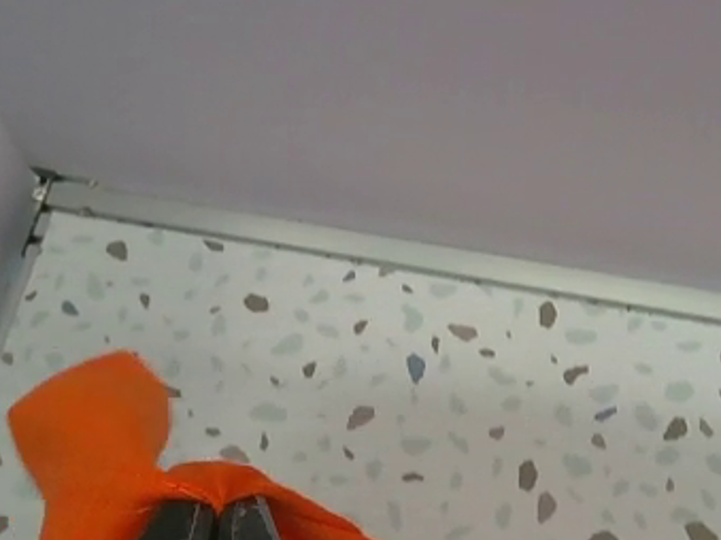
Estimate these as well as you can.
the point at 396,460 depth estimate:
0.552 metres
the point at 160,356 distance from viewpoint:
0.581 metres
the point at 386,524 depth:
0.531 metres
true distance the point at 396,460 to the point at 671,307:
0.228 metres
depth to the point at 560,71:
0.478 metres
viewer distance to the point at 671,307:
0.616 metres
